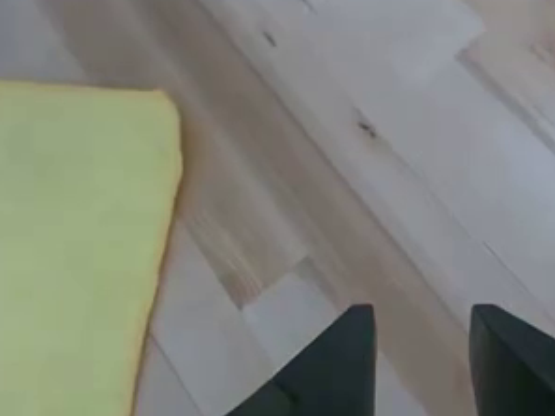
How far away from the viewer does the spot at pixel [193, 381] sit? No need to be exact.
30 cm.
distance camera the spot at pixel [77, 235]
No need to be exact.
34 cm.
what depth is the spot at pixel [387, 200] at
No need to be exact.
27 cm.
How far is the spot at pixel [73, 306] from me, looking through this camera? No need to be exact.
33 cm.
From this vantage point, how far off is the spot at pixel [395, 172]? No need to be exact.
28 cm.
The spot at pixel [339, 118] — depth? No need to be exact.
29 cm.
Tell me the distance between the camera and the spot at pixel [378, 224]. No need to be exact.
27 cm.
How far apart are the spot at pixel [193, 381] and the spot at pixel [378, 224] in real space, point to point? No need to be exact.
12 cm.
